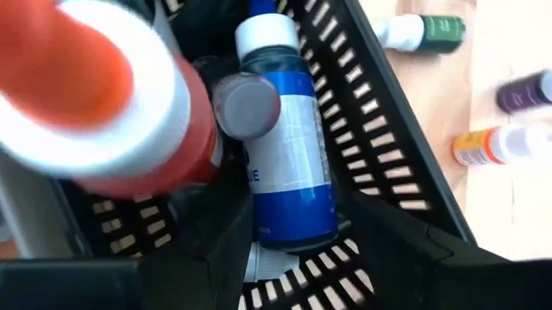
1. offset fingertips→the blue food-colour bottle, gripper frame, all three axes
left: 0.6 cm, then up: 1.0 cm, then back: 0.2 cm
